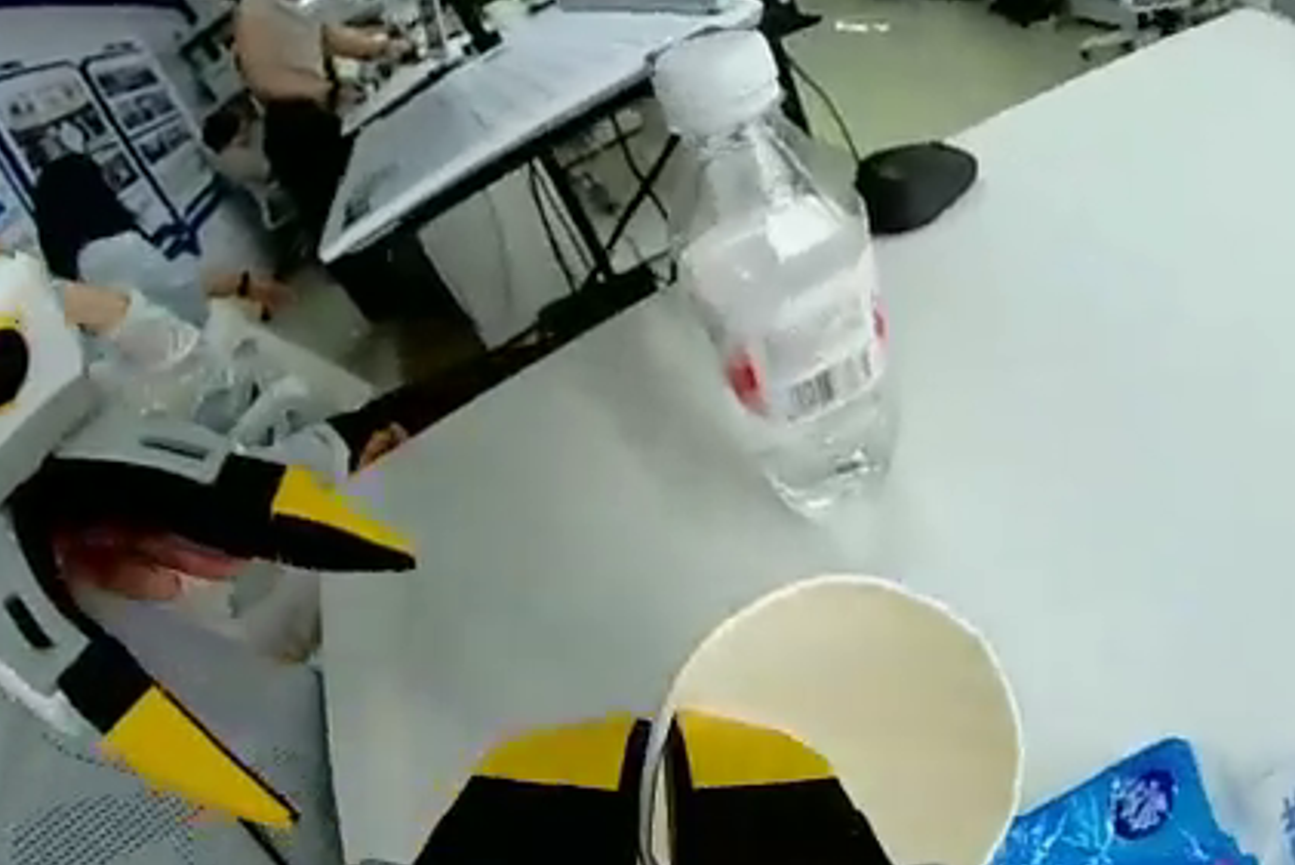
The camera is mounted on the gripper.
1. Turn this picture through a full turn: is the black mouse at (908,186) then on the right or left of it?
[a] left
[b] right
b
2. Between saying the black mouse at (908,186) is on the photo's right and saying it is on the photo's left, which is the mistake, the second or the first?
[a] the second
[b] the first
a
